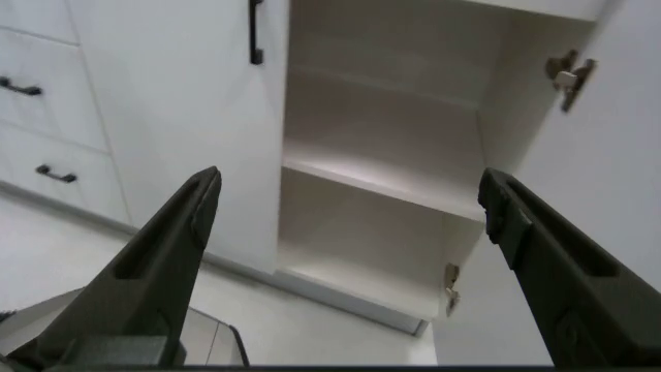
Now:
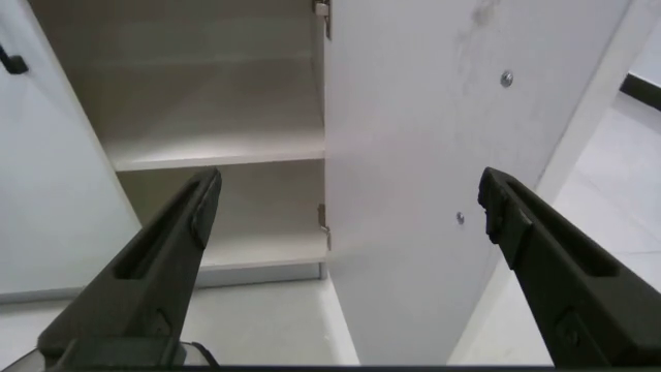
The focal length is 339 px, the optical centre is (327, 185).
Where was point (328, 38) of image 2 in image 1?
[564, 111]
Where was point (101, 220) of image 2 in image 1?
[249, 203]
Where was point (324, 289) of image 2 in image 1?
[416, 349]
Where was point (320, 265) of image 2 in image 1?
[421, 322]
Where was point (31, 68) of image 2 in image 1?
[265, 62]
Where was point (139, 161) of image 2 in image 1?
[308, 165]
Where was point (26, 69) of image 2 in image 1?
[261, 62]
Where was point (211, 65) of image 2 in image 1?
[378, 90]
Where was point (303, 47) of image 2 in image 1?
[473, 97]
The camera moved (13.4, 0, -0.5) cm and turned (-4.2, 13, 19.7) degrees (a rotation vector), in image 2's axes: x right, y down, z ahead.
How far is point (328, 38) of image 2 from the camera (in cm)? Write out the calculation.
Same point in image 1: (564, 111)
Lens distortion: small
Without the rotation = (564, 111) rotated by (4.2, -13, -19.7) degrees = (431, 37)
Parallax in x = 431 - 328 = 103 px
Pixels from centre = 431 - 327 = 104 px
Depth = (focal length · move right - pixels from centre · move ahead) / parallax = (339 · 13.4 - 104 · (-0.5)) / 103 = (4542.6 - (-52)) / 103 = 4594.6 / 103 = 44.6 cm
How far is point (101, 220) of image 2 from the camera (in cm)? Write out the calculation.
Same point in image 1: (249, 203)
Lens distortion: small
Without the rotation = (249, 203) rotated by (4.2, -13, -19.7) degrees = (172, 220)
Parallax in x = 172 - 101 = 71 px
Pixels from centre = 172 - 327 = -155 px
Depth = (focal length · move right - pixels from centre · move ahead) / parallax = (339 · 13.4 - (-155) · (-0.5)) / 71 = (4542.6 - 77.5) / 71 = 4465.1 / 71 = 62.9 cm
